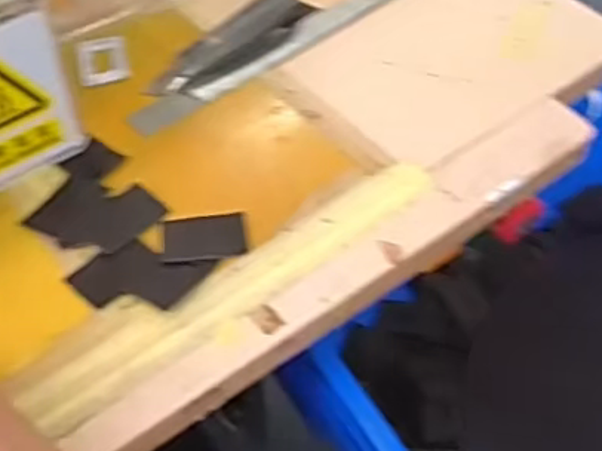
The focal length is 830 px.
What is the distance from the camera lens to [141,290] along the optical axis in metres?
0.501

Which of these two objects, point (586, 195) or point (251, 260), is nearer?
point (251, 260)

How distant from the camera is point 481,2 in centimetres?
67.1

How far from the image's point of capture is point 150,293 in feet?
1.638

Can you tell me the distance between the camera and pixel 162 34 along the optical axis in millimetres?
654

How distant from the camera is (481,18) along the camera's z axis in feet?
2.164

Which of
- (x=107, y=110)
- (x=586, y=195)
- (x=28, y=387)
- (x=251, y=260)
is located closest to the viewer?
(x=28, y=387)

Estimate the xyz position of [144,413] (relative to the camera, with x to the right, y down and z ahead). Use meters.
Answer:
(-0.088, 0.105, 0.462)

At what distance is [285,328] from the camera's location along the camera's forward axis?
491 mm

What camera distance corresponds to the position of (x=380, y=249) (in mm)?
525

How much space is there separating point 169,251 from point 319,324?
10.6 centimetres

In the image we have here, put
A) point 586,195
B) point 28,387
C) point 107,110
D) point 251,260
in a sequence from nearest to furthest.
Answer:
point 28,387, point 251,260, point 107,110, point 586,195

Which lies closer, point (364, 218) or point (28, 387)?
point (28, 387)

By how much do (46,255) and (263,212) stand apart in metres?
0.140

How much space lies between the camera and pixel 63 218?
530 mm

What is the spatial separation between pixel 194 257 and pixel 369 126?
0.169 m

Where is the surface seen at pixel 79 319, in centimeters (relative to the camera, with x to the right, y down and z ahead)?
(-13.1, 5.6, 48.4)

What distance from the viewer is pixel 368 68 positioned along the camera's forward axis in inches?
24.85

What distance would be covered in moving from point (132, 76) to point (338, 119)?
6.44 inches

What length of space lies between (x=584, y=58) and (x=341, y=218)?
0.771ft

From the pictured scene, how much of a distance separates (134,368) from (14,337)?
73 mm

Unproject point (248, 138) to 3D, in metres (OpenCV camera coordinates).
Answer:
(-0.037, -0.061, 0.580)

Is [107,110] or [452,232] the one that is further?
[107,110]
